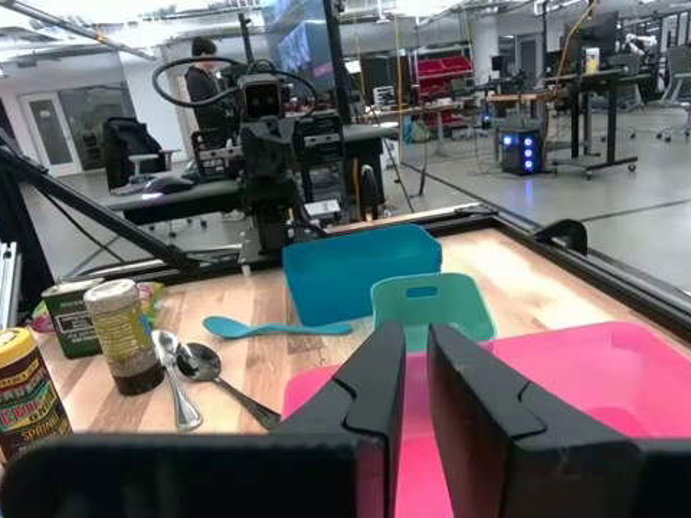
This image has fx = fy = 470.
real distance the spot at pixel 435,311 to the spot at pixel 154,203: 2.9 feet
the spot at pixel 382,133 range from camera: 4.1 feet
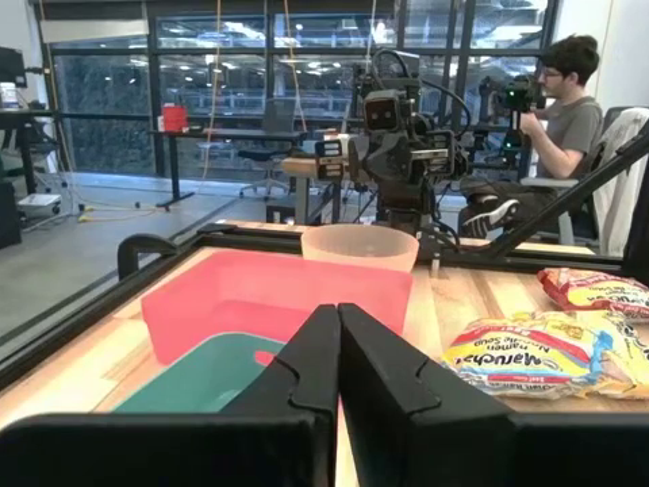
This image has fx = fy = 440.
real distance the spot at pixel 241,127 to the spot at pixel 634,318: 15.2 feet
the spot at pixel 145,194 range from camera: 16.0 feet
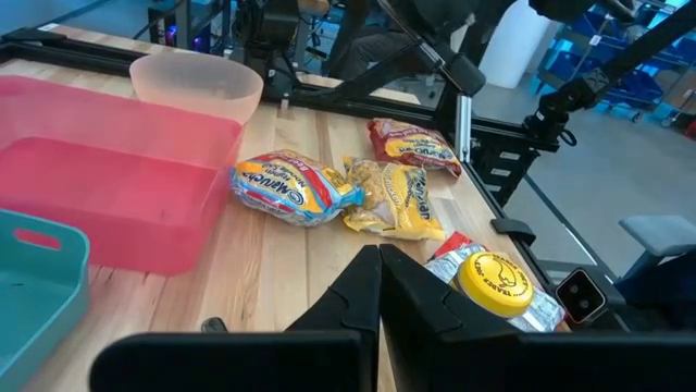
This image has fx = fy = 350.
real distance the spot at pixel 126,103 to the spot at pixel 537,203: 8.3 feet
the spot at pixel 291,283 range from camera: 1.1 feet
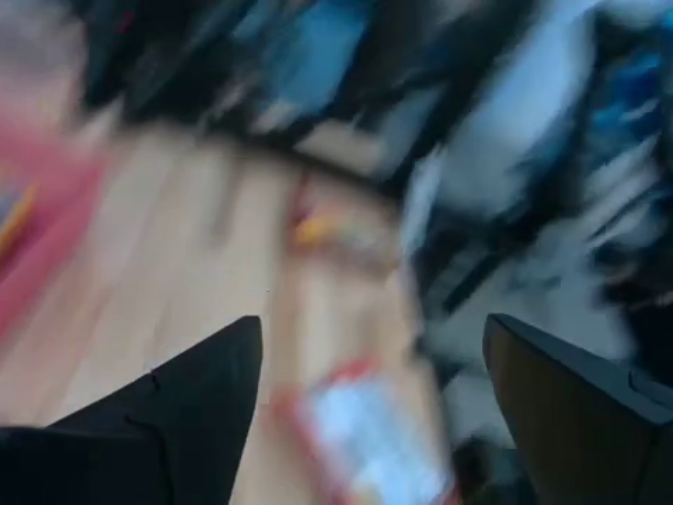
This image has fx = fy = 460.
real distance the spot at pixel 375,82 to the spot at pixel 397,38: 0.2 feet
the spot at pixel 110,270 range from camera: 1.3 feet
